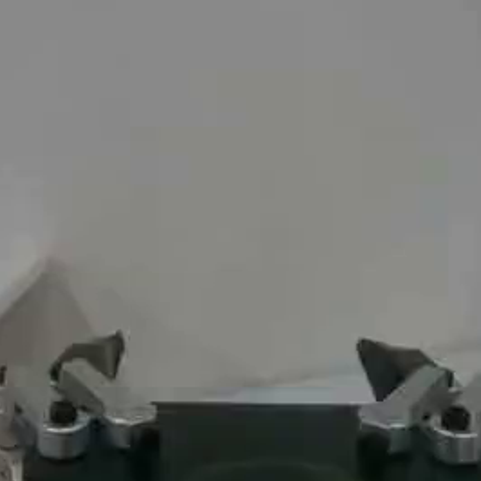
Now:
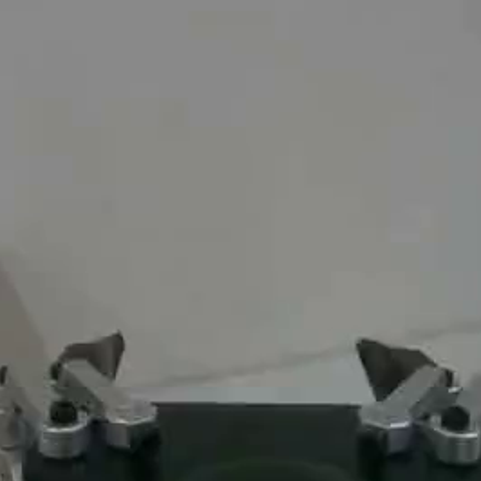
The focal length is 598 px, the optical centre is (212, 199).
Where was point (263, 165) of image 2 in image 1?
[314, 182]
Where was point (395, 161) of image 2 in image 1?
[443, 177]
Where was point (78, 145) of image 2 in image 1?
[137, 165]
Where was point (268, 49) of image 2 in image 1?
[318, 71]
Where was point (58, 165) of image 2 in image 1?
[119, 184]
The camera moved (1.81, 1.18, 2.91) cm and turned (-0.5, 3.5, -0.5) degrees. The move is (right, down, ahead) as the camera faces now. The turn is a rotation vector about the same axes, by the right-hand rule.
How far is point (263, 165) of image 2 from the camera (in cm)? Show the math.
Match in image 1: (314, 182)
Lens distortion: small
Without the rotation = (314, 182) rotated by (0.5, -3.5, 0.5) degrees = (277, 178)
Disparity in x = 277 - 263 = 14 px
Pixels from centre = 277 - 212 = 65 px
Depth = (focal length × move right - pixels from centre × move ahead) / disparity = (598 × 1.81 - 65 × 2.91) / 14 = (1082.38 - 189.15) / 14 = 893.23 / 14 = 63.8 cm
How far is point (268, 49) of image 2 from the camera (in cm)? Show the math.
Match in image 1: (318, 71)
Lens distortion: small
Without the rotation = (318, 71) rotated by (0.5, -3.5, 0.5) degrees = (282, 67)
Disparity in y = 67 - 49 = 18 px
Pixels from centre = 67 - 199 = -132 px
Depth = (focal length × move down - pixels from centre × move ahead) / disparity = (598 × 1.18 - (-132) × 2.91) / 18 = (705.64 - (-384.12)) / 18 = 1089.76 / 18 = 60.5 cm
